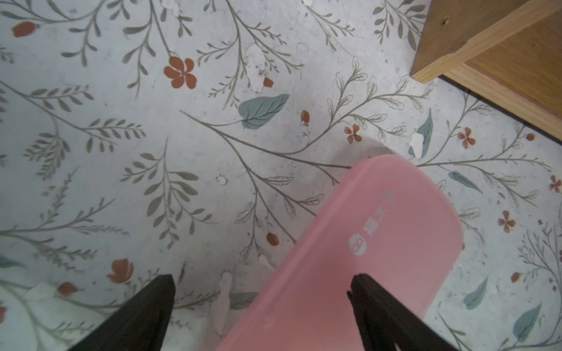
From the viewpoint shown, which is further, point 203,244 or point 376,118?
point 376,118

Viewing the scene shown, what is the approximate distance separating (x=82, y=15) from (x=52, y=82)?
0.038 metres

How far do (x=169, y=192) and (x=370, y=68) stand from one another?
0.469 feet

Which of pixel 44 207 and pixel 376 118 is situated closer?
pixel 44 207

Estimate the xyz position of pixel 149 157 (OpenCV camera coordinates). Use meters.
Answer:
(-0.063, -0.008, 0.105)

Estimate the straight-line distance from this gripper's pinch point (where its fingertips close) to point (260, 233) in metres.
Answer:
0.025

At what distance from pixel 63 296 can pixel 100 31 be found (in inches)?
5.09

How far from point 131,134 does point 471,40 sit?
179 mm

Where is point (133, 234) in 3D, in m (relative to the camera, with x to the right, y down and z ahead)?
(-0.069, 0.029, 0.101)

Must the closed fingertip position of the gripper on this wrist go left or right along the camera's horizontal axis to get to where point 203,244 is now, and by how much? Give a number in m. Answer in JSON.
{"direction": "left", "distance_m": 0.034}

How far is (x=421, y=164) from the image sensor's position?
0.425 feet

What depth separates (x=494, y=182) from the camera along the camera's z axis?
136mm

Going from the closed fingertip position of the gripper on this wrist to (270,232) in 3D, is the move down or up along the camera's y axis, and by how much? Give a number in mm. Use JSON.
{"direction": "up", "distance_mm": 19}

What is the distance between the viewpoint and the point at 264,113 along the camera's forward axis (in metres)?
0.116

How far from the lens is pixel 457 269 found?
0.125 metres

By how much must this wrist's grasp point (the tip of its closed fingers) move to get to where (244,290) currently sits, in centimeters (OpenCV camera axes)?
(-1.2, 0.9, 1.1)

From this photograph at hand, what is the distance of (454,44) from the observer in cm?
10.5

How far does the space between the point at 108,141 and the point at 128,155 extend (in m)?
0.012

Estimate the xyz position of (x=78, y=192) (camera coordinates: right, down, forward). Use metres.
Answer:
(-0.095, 0.009, 0.099)

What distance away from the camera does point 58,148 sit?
9.9cm

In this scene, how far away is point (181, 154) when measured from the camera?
10.8 centimetres

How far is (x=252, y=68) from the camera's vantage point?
4.63 inches

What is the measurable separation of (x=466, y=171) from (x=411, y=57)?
8.2cm

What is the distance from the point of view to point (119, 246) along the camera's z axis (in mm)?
100

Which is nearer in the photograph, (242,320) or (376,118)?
(242,320)
